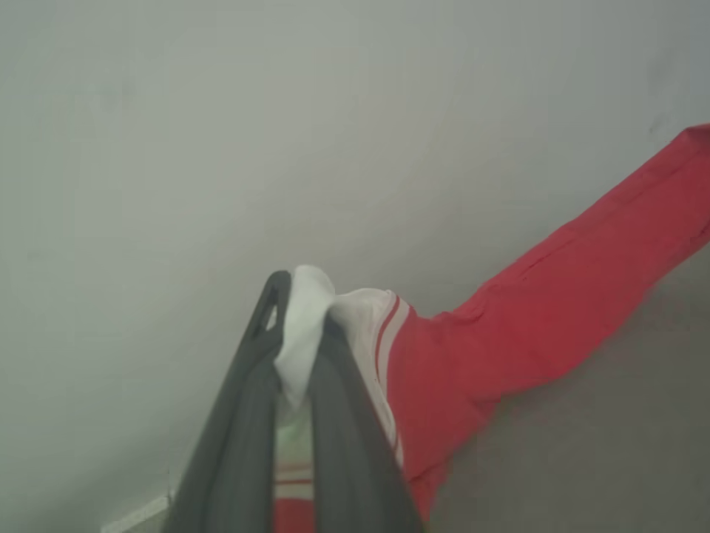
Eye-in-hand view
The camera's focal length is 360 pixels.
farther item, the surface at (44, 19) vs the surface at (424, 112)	The surface at (424, 112).
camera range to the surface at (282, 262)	36.7 cm.
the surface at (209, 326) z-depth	36.5 cm.
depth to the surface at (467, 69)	35.8 cm.
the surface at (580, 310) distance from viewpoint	27.3 cm.
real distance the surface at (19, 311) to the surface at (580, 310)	45.2 cm.
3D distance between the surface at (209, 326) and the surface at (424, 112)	30.7 cm.
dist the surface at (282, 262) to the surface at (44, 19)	26.5 cm.
